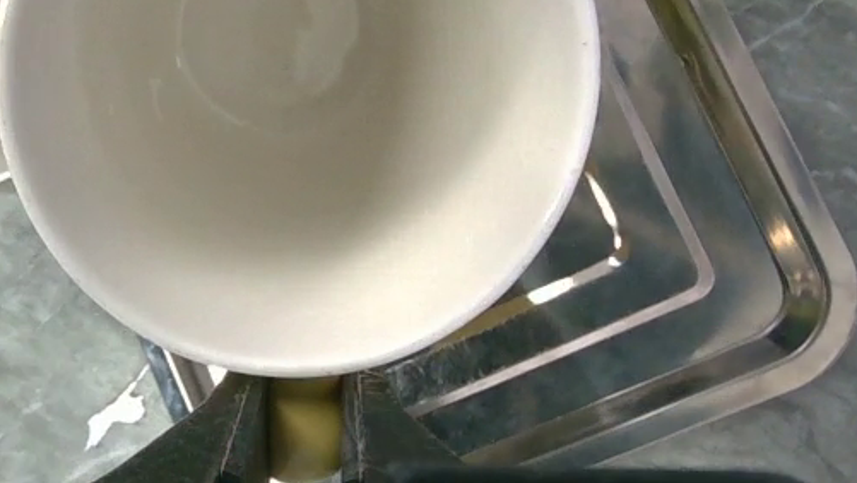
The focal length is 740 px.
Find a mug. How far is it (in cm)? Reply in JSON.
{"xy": [298, 35], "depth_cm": 13.9}
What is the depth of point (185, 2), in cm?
12.4
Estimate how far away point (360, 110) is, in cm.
14.5
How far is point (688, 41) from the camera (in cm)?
27.5
